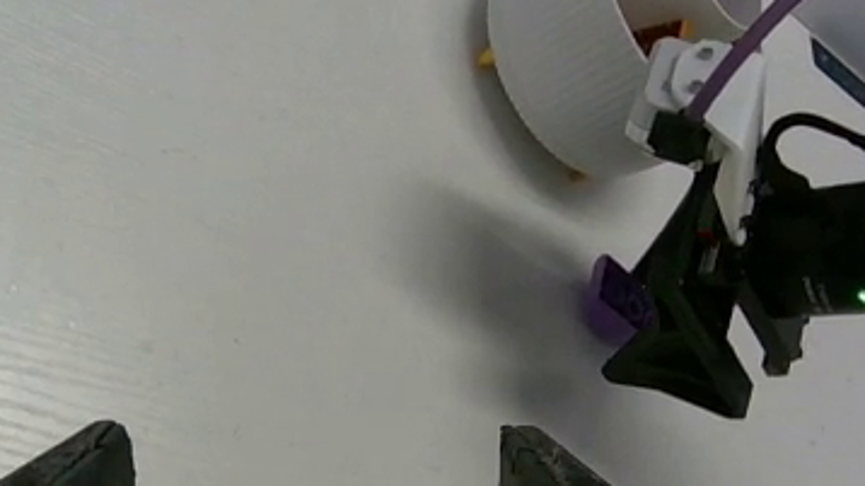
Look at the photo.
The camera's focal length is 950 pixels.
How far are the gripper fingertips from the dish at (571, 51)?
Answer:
My estimate: 0.378 metres.
